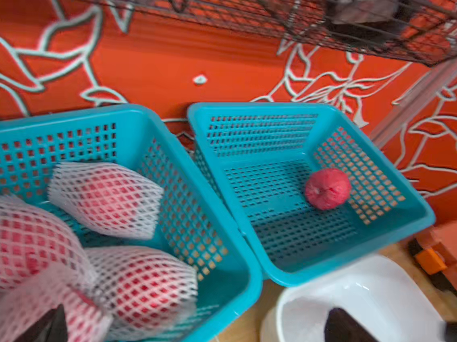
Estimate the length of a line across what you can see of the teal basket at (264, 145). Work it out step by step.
Real size: about 25.9 cm
Opposite edges: (262, 103), (357, 257)
Apparent size = sqrt((357 - 262)^2 + (257 - 103)^2) = 181 px
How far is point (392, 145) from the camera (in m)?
0.73
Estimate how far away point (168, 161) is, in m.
0.34
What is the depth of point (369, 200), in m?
0.50
